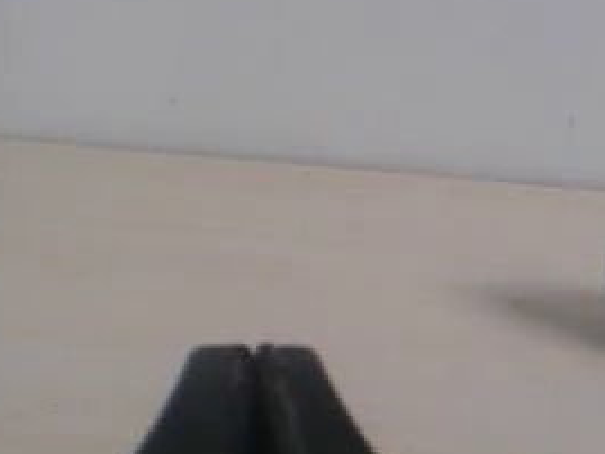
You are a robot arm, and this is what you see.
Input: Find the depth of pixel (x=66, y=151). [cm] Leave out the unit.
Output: 68.0
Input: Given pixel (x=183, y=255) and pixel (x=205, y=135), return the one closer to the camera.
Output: pixel (x=183, y=255)
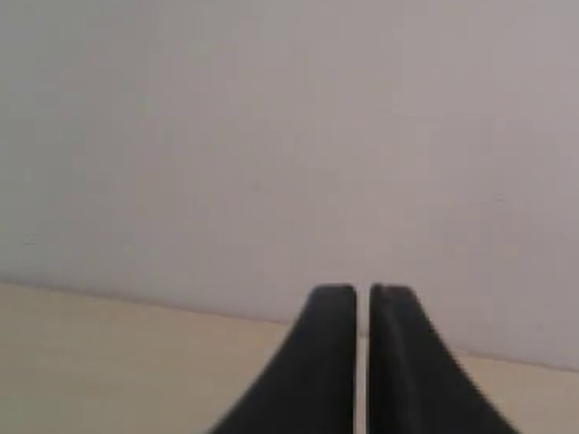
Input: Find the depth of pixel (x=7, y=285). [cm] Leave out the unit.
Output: 68.1
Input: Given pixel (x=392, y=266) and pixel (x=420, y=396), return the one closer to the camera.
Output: pixel (x=420, y=396)
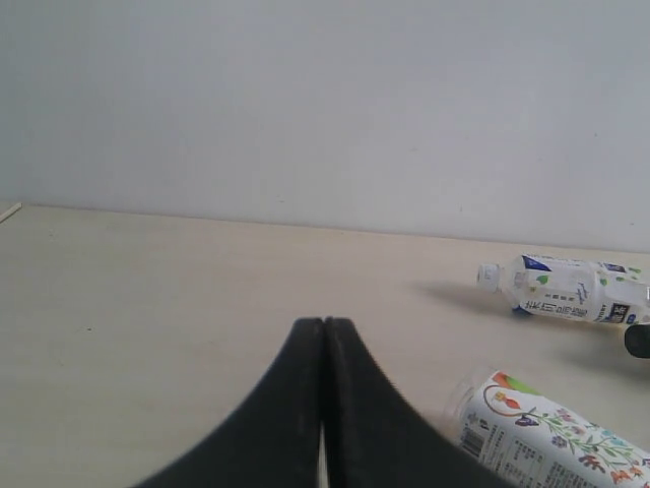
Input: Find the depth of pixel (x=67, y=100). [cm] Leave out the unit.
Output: 61.4
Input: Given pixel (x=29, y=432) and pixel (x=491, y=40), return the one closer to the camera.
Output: pixel (x=29, y=432)
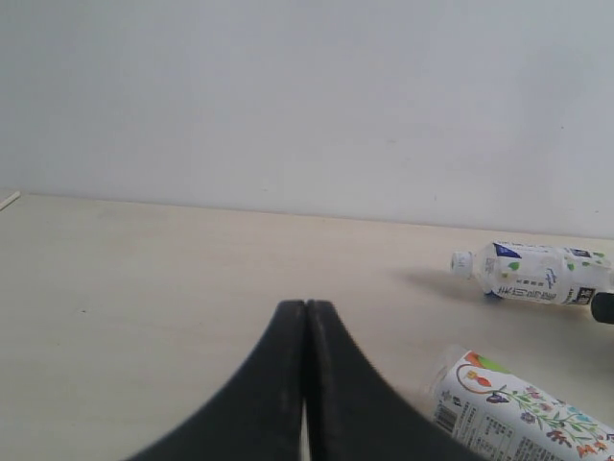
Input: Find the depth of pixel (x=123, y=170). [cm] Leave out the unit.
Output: 66.6
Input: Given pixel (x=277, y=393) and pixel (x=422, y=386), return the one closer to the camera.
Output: pixel (x=277, y=393)
